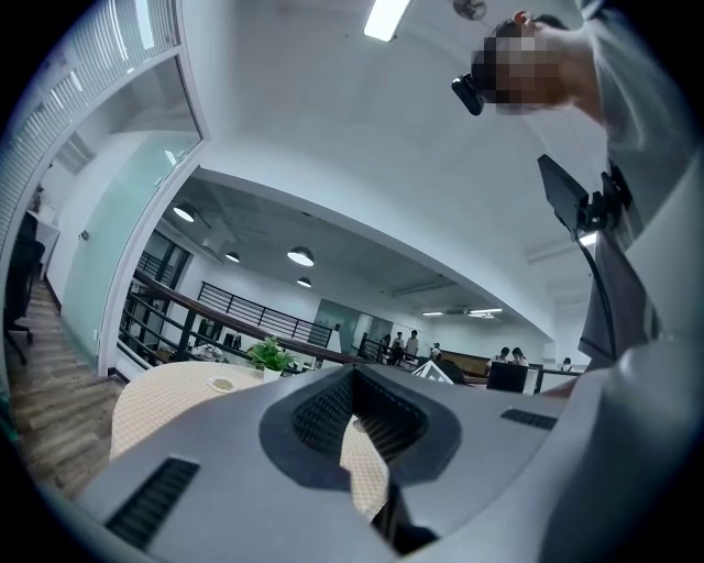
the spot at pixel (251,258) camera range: 627 centimeters
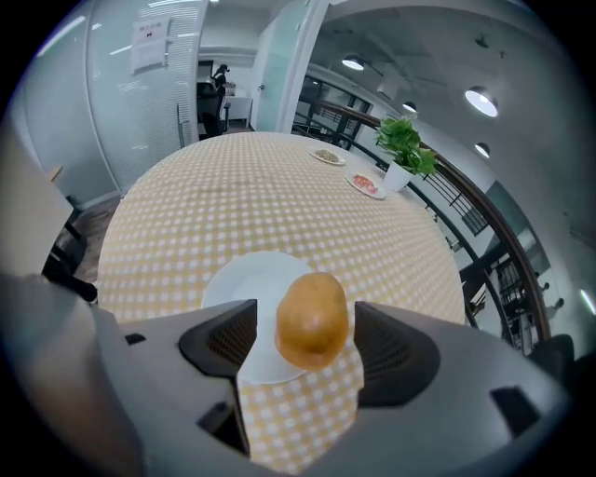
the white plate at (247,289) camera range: 16 centimeters
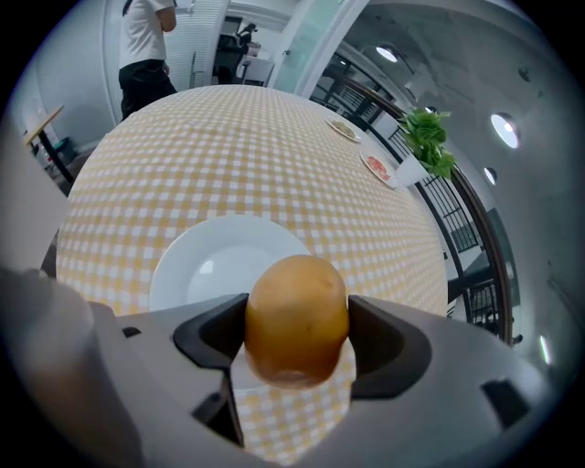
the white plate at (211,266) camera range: 11 centimeters
